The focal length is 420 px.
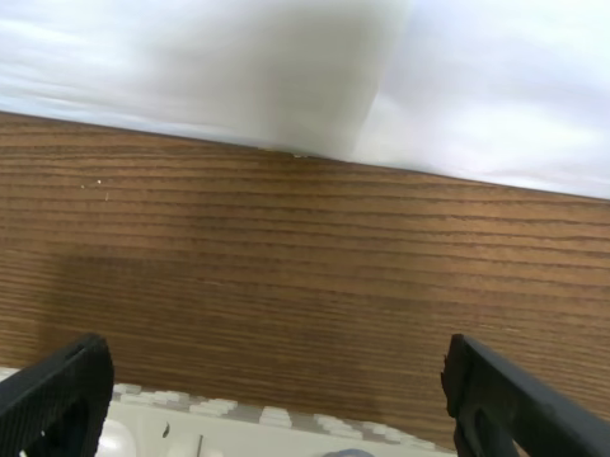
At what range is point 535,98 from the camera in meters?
0.194

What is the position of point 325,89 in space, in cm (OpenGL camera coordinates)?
(1.0, 6.8, -20.5)

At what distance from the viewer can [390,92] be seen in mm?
201

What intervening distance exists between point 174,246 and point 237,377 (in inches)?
3.11

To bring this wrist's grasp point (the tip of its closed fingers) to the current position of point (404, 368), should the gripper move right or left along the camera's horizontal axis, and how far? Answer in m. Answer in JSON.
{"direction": "right", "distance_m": 0.057}

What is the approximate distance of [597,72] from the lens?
17.9cm

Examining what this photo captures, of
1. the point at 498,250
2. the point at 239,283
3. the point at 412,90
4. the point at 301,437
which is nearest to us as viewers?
the point at 301,437

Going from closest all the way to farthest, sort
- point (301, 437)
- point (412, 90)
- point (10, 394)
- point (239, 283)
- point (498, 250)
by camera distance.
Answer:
point (10, 394) → point (301, 437) → point (412, 90) → point (239, 283) → point (498, 250)

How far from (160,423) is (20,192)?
18.8 centimetres

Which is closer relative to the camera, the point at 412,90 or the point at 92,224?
the point at 412,90

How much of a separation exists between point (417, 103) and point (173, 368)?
17.9 centimetres

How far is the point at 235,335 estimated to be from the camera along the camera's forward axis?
215 mm

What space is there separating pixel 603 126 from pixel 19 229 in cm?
30.8

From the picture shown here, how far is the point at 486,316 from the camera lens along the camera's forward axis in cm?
23.0

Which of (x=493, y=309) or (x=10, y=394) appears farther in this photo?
(x=493, y=309)

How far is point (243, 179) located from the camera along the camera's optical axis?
248mm

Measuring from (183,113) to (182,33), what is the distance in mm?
59

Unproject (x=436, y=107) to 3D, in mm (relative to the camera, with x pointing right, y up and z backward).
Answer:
(63, 59, -207)

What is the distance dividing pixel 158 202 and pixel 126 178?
2.6 cm

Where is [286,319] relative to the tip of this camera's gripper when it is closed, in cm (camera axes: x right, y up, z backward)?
(-0.3, -1.7, -12.1)

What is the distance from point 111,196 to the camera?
0.238 metres

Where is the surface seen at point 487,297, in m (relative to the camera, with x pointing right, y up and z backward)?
(0.099, -0.038, -0.234)

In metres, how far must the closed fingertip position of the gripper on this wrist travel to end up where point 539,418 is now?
0.054

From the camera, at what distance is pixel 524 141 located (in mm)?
222

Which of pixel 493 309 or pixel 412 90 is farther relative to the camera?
pixel 493 309

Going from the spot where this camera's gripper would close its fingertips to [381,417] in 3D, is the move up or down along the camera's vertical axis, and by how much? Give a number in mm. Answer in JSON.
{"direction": "down", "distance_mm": 62}

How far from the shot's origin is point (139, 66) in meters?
0.204
